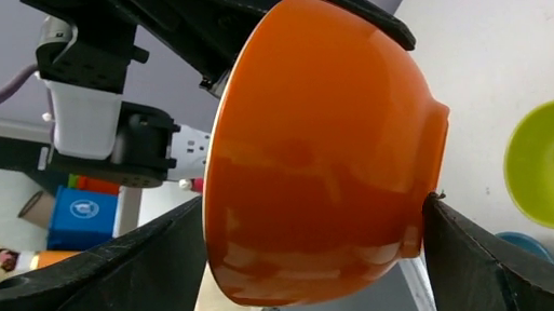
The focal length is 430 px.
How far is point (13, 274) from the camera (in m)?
2.148
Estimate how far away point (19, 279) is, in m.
0.078
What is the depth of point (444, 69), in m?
0.624
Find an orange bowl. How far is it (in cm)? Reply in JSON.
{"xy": [323, 143], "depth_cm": 11.3}
